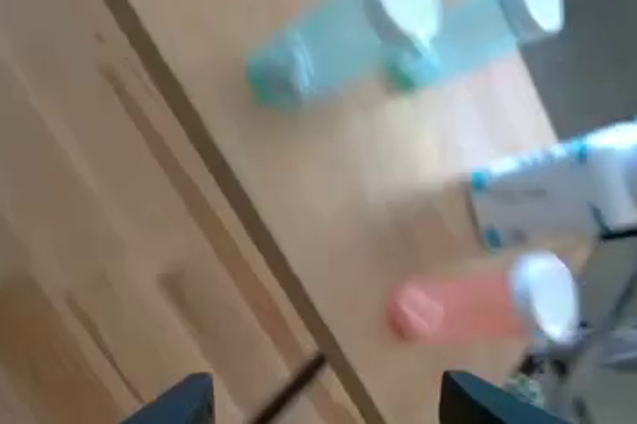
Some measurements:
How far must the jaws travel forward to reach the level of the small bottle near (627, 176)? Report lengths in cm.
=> 11.4 cm
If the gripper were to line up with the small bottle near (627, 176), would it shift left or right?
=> right
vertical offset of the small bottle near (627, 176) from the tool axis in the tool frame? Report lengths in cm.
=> up: 2.3 cm
